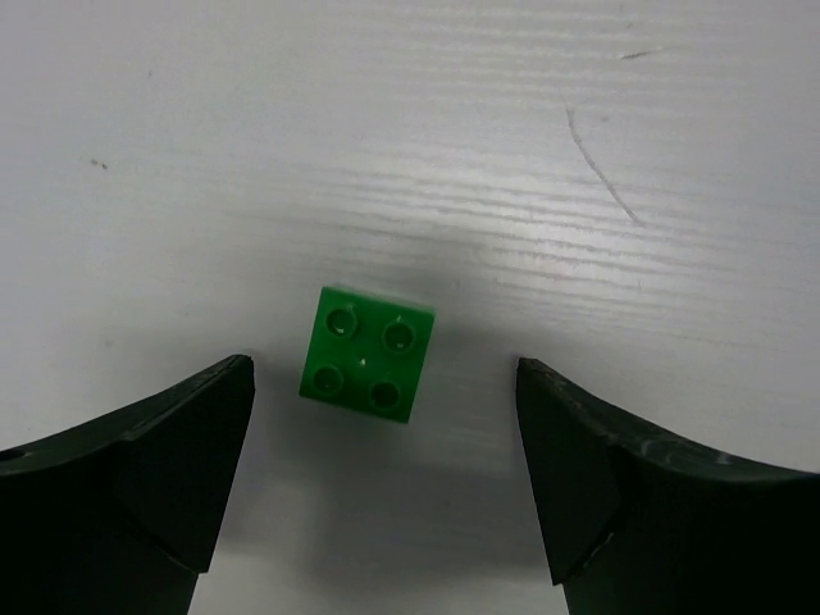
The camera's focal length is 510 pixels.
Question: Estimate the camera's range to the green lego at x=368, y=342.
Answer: 5 inches

